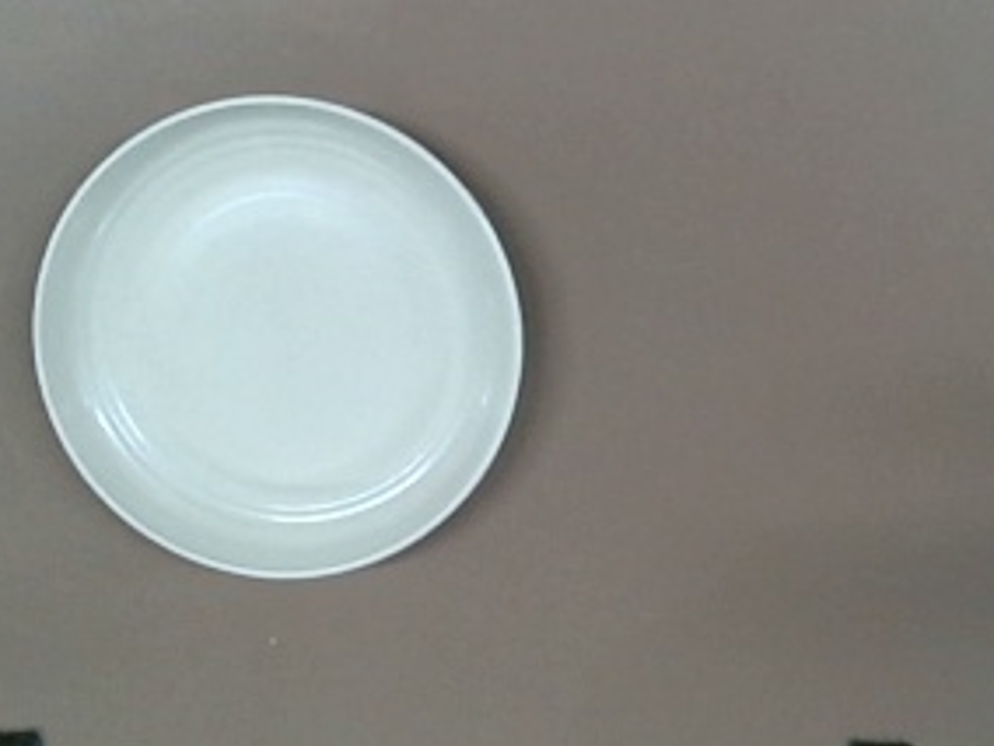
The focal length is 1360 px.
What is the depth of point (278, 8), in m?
0.550
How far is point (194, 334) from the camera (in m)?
0.566
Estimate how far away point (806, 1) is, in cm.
54.6
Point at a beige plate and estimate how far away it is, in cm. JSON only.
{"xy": [274, 337], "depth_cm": 56.6}
